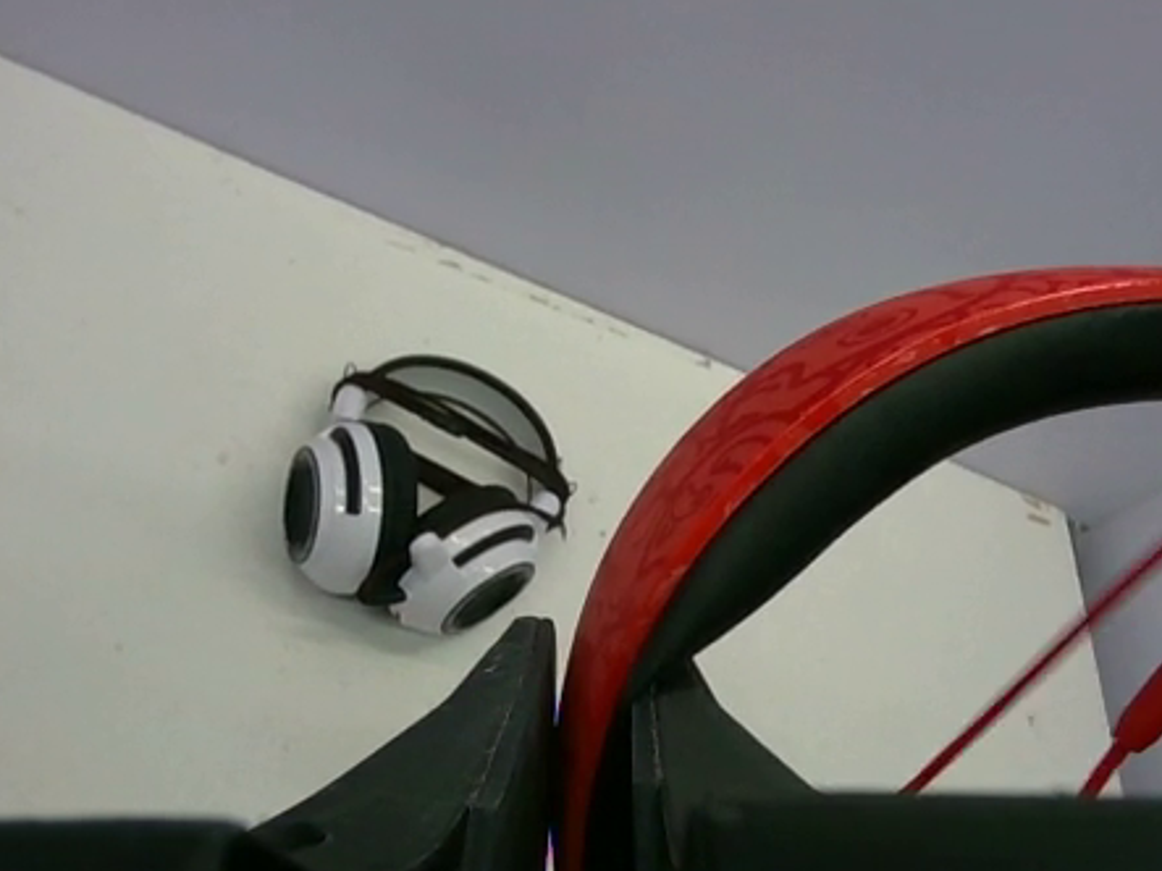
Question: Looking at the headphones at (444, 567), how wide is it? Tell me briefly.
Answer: 0.137 m or so.

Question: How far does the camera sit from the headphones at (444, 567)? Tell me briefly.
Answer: Around 0.558 m.

